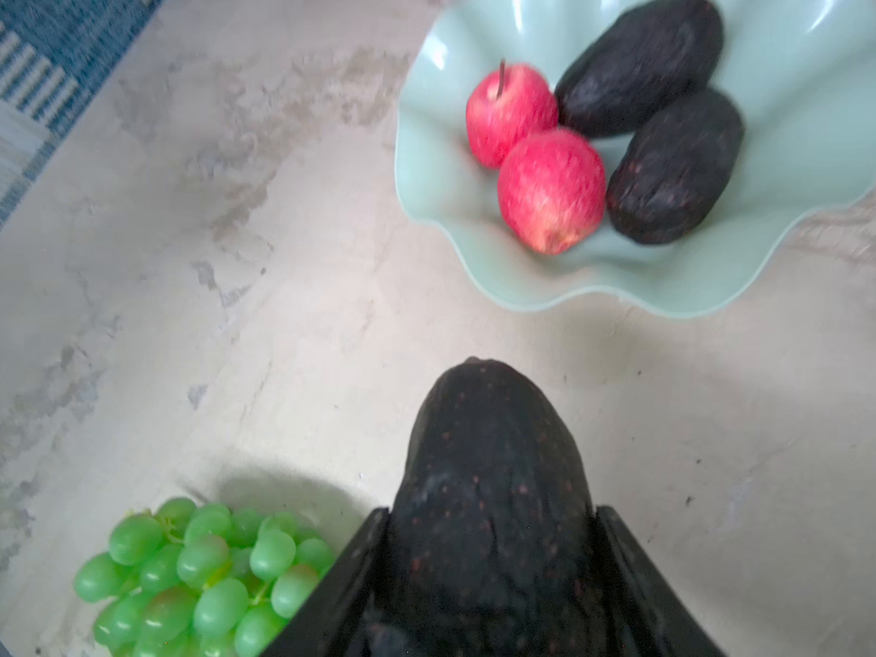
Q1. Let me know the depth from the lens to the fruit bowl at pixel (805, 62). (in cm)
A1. The camera is 18.1 cm from the fruit bowl at pixel (805, 62).

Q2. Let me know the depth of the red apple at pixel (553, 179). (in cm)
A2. The camera is 18.0 cm from the red apple at pixel (553, 179).

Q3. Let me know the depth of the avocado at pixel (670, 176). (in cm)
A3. The camera is 17.2 cm from the avocado at pixel (670, 176).

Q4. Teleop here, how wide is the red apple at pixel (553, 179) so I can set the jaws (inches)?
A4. Best guess: 2.2 in.

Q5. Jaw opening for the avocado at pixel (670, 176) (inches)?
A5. The avocado at pixel (670, 176): about 1.9 in.

